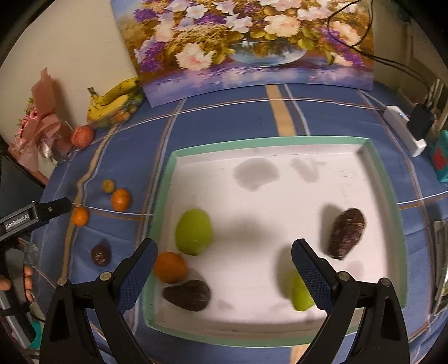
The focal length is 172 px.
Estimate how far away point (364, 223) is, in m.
0.13
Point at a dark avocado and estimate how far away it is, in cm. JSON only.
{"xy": [187, 295], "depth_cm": 14.5}
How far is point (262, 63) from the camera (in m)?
0.28
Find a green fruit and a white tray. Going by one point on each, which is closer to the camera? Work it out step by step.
Green fruit: at (193, 231), depth ~ 16.5 cm
White tray: at (308, 140), depth ~ 20.1 cm
Compare the depths: 16.5 < 20.1
Closer: green fruit
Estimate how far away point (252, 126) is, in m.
0.26
